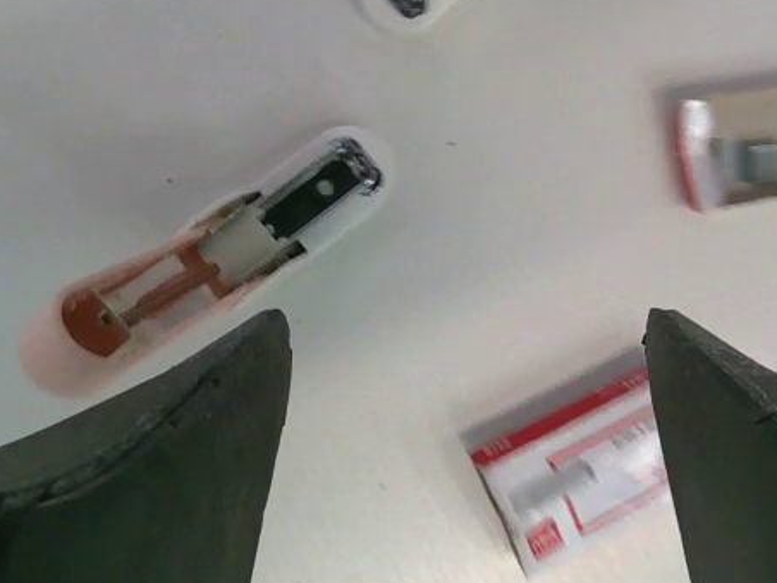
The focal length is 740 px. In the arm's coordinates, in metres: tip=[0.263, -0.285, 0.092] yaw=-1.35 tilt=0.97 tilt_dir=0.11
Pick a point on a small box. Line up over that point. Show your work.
Small box: at (571, 472)
Going straight down, the gripper lands at: (428, 319)
Error right in the image ≈ 0.041 m
Error up in the image ≈ -0.045 m
Image right, in the arm's axes = (cos(yaw), sin(yaw)) = (cos(-1.35), sin(-1.35)) = (0.219, -0.976)
Image up, in the arm's axes = (-sin(yaw), cos(yaw)) = (0.976, 0.219)
Move = error right × image right + error up × image up = 0.041 × (0.219, -0.976) + (-0.045) × (0.976, 0.219) = (-0.035, -0.050) m
Target = tip + move = (0.263, -0.285) + (-0.035, -0.050) = (0.228, -0.335) m
Distance to move = √((-0.035)² + (-0.050)²) = 0.061 m
Lined up before the move (within 0.02 m)? 0.061 ≥ 0.02, so no
